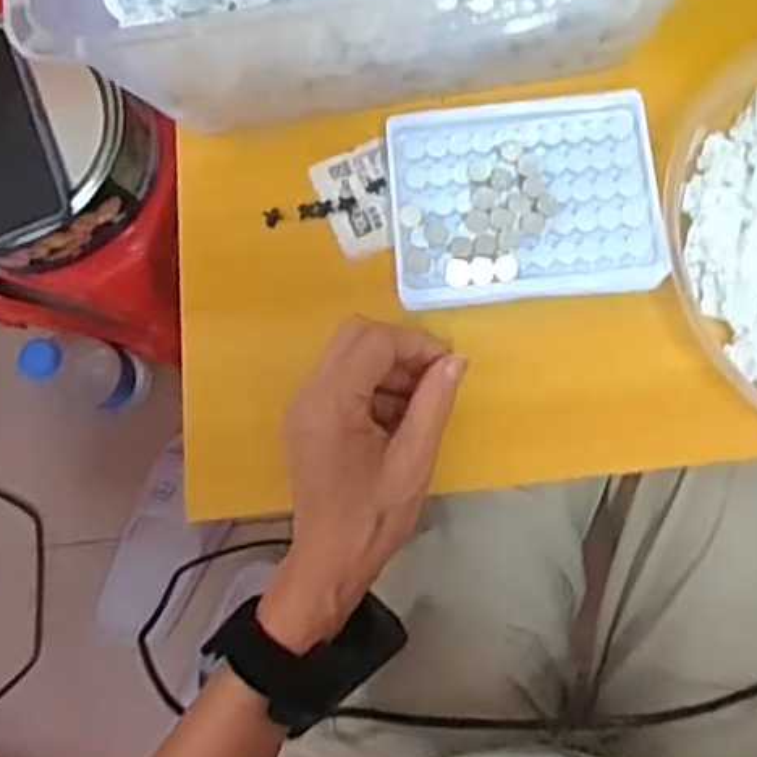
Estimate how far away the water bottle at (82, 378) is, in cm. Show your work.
Opposite edges: (22, 342), (145, 393)
Physical span ≈ 12.1 cm
Span in the image = √((145 − 22)² + (393 − 342)²) = 133 px
Focal length ≈ 900 px
Distance = focal length × physical span / span in the image = 900 × 12.1 / 133 = 81.9 cm
